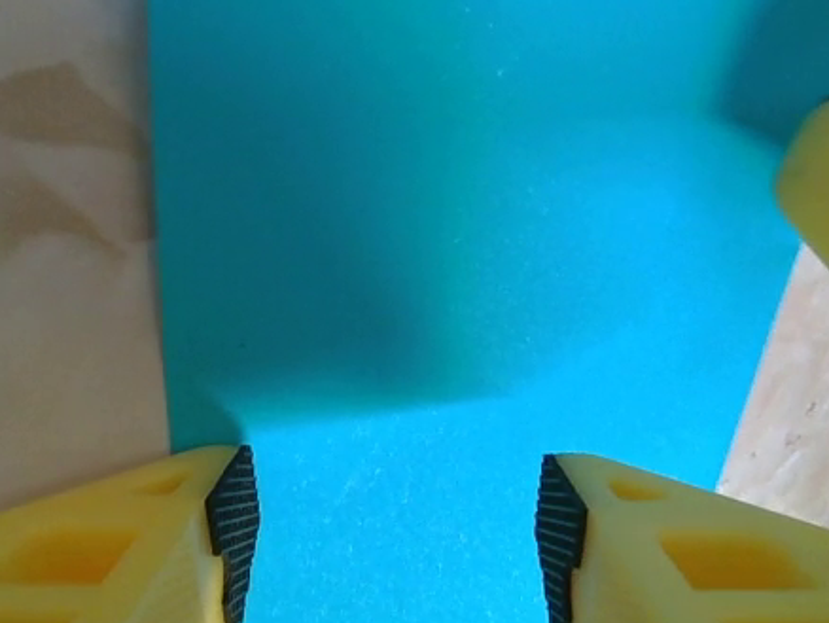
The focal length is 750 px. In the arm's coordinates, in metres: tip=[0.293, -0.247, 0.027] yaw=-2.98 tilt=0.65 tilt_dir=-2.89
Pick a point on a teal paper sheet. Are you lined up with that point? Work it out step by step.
Teal paper sheet: pixel (504, 17)
Spot straight below the gripper: (362, 451)
Offset right in the picture: about 0.016 m
Offset up in the picture: about 0.056 m
Picture right, in the arm's axes = (cos(yaw), sin(yaw)) = (cos(-2.98), sin(-2.98)) = (-0.987, -0.161)
Picture up, in the arm's axes = (-sin(yaw), cos(yaw)) = (0.161, -0.987)
Move = offset right * picture right + offset up * picture up = 0.016 * (-0.987, -0.161) + 0.056 * (0.161, -0.987) = (-0.007, -0.058) m
New position = tip + move = (0.293, -0.247) + (-0.007, -0.058) = (0.286, -0.305) m
Length of the move = sqrt((-0.007)^2 + (-0.058)^2) = 0.058 m
Lined up (within 0.02 m)? 0.058 >= 0.02, so no
